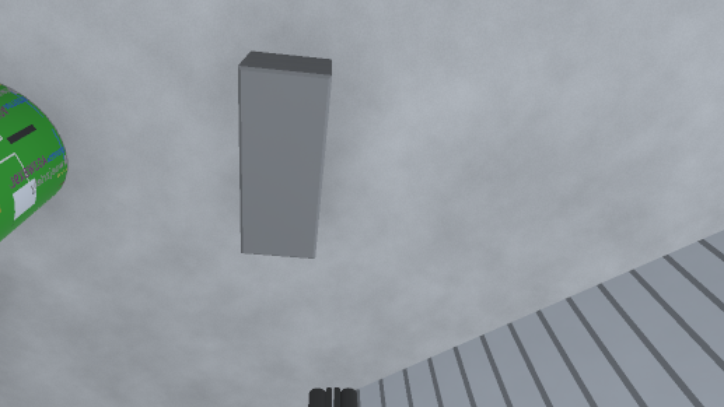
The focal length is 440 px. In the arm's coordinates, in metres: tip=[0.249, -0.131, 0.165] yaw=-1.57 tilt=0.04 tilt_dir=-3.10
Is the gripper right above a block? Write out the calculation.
Block: at (282, 151)
Spot straight below the gripper: (332, 175)
Offset right in the picture ≈ -0.024 m
Offset up in the picture ≈ 0.030 m
Picture right, in the arm's axes = (cos(yaw), sin(yaw)) = (cos(-1.57), sin(-1.57)) = (0.001, -1.000)
Picture up, in the arm's axes = (-sin(yaw), cos(yaw)) = (1.000, 0.001)
Move = offset right × picture right + offset up × picture up = -0.024 × (0.001, -1.000) + 0.030 × (1.000, 0.001) = (0.030, 0.024) m
Goal = tip + move = (0.249, -0.131) + (0.030, 0.024) = (0.279, -0.107) m
Length of the move = √(0.030² + 0.024²) = 0.038 m
Lined up (within 0.02 m)? 0.038 ≥ 0.02, so no
